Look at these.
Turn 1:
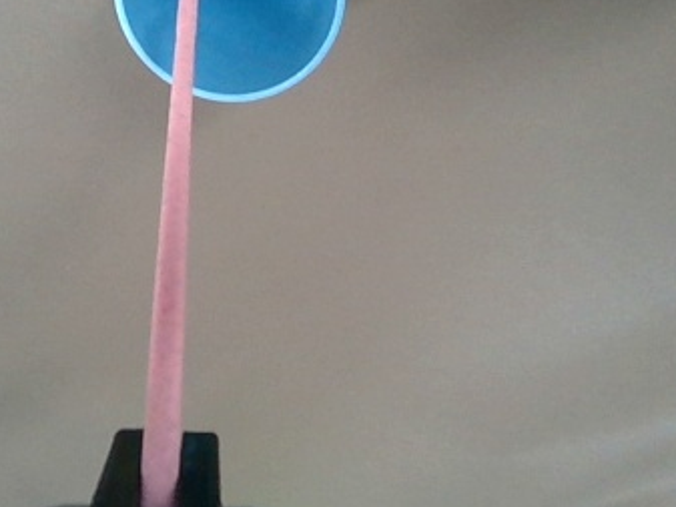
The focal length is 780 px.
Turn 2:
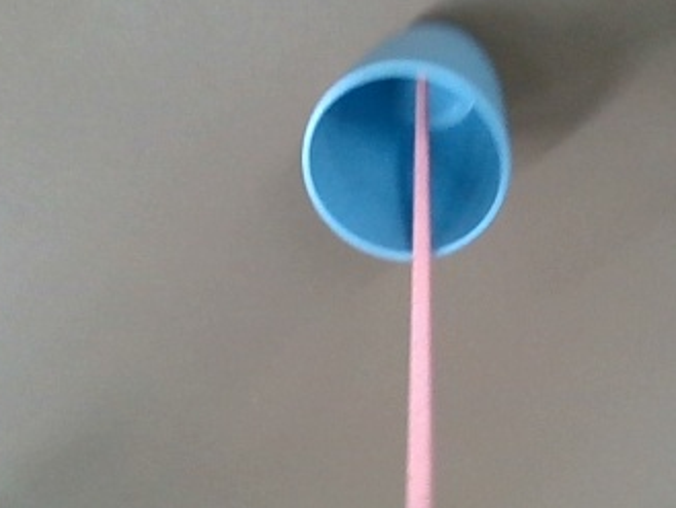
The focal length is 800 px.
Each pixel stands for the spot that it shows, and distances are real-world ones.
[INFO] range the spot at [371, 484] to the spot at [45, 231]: 10 in.
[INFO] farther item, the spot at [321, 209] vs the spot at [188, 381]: The spot at [188, 381].
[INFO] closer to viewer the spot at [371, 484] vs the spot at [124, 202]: The spot at [124, 202].
